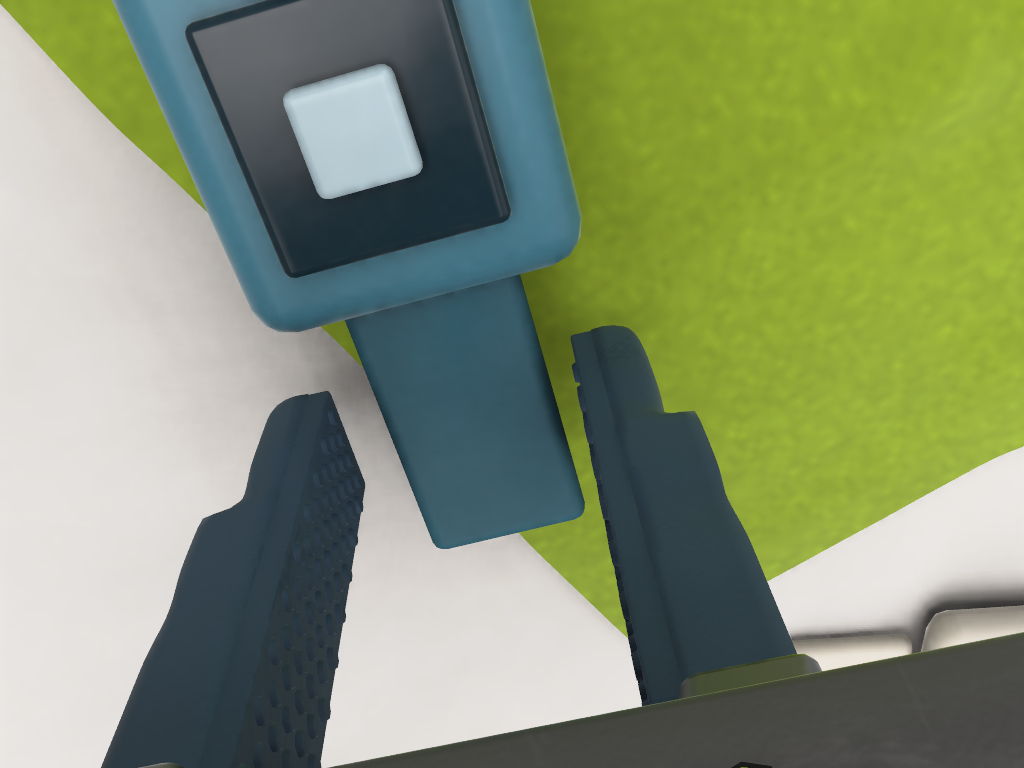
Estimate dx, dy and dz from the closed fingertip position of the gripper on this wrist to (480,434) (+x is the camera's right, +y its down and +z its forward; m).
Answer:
(0.003, 0.004, -0.003)

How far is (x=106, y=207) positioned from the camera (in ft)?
0.495

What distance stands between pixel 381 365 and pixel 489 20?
5.5 cm

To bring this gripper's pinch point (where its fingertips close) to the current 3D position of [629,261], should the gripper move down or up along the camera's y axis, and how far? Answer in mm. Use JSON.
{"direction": "up", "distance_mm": 25}

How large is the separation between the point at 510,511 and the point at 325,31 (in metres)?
0.084

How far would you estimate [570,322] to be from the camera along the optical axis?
0.163 metres

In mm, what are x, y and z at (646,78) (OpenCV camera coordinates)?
(21, -47, 143)

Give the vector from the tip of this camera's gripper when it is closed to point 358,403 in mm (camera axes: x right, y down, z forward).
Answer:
(-20, -1, 16)

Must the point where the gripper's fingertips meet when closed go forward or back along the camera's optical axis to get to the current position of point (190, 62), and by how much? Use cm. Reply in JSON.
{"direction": "back", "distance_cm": 4.0}

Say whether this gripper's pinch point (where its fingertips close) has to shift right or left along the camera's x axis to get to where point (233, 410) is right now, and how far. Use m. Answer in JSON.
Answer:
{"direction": "left", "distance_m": 0.043}

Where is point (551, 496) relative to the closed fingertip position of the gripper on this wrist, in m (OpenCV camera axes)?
(0.015, 0.015, 0.004)

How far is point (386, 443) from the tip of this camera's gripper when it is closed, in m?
0.027

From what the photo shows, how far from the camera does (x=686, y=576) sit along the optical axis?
9.4cm

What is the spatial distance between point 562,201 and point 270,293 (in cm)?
4.3

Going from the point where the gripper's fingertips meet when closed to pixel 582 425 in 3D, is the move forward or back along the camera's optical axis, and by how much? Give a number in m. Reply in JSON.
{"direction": "forward", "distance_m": 0.019}

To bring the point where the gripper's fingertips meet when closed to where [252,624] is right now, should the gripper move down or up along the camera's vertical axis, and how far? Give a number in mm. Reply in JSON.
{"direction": "down", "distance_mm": 23}

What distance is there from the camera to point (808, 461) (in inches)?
7.06

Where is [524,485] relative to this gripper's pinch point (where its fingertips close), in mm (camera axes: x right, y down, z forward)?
(10, 13, 3)

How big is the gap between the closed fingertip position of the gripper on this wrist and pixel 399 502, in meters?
0.036

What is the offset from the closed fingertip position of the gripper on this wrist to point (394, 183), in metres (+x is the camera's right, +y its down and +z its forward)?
(-0.007, -0.030, -0.035)
